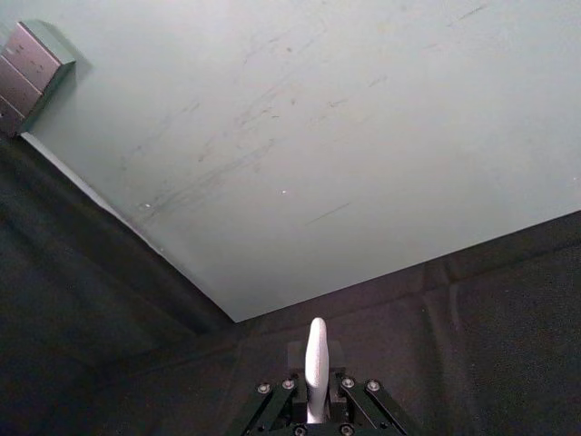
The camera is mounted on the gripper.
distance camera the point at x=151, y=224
90.4 cm
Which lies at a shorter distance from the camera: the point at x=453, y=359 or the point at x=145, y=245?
The point at x=453, y=359
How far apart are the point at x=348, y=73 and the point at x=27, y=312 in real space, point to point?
83.6 cm
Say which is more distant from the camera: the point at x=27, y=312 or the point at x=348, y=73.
The point at x=27, y=312
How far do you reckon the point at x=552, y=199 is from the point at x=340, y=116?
40.6 cm
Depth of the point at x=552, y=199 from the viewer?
63.2 cm
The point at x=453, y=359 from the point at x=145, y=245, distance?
79.9 cm
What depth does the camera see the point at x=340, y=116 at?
62.8 cm
